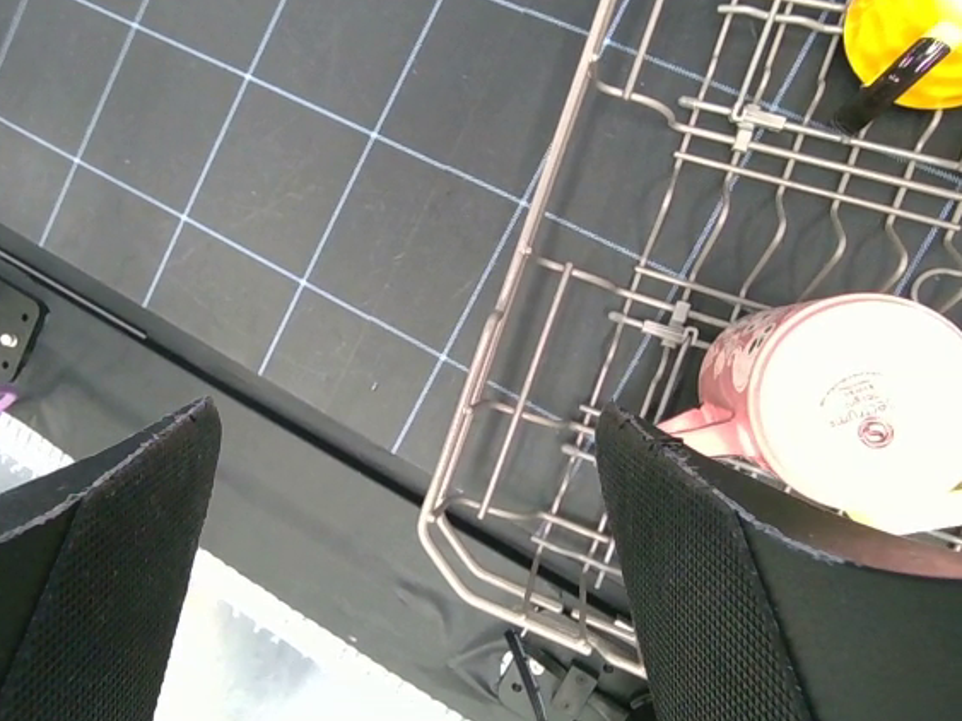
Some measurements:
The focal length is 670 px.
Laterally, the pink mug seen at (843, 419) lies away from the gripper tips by 167 mm to the right.
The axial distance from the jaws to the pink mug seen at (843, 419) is 57 mm.
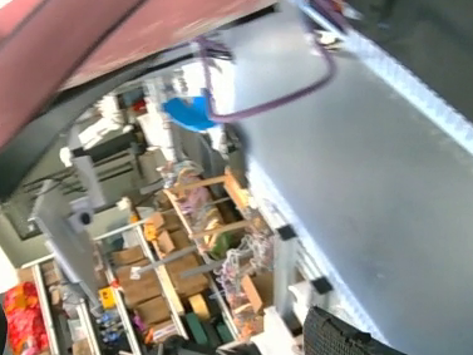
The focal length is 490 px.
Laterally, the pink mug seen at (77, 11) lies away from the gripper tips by 16 mm to the left.
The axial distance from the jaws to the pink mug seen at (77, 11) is 23 mm.
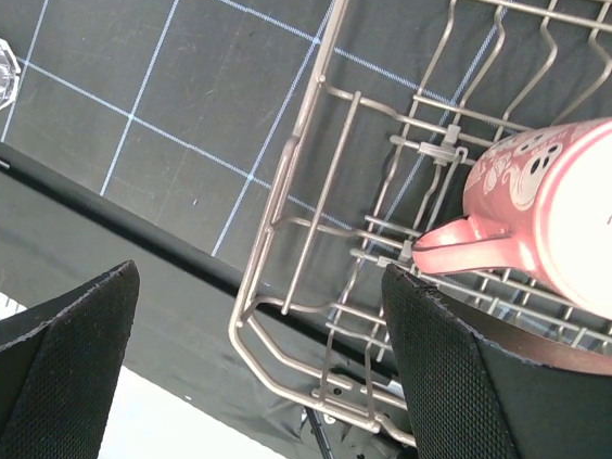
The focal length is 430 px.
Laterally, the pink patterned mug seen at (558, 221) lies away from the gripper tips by 120 mm to the right.
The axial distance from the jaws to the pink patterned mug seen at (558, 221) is 26 mm.
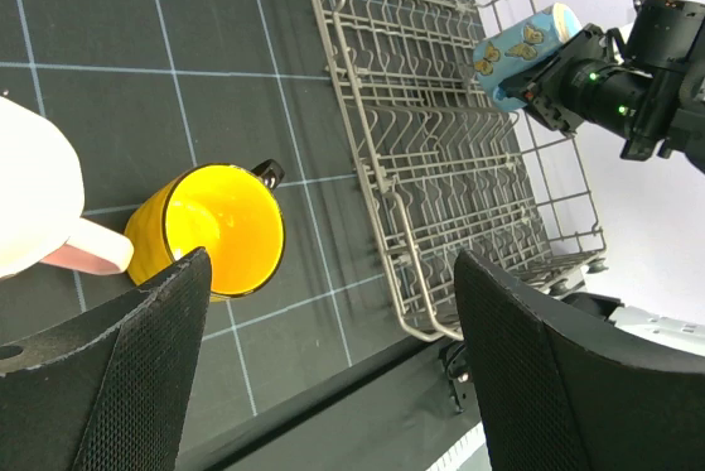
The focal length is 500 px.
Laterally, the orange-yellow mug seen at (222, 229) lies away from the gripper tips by 89 mm to the left.
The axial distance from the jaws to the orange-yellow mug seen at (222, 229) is 148 mm.
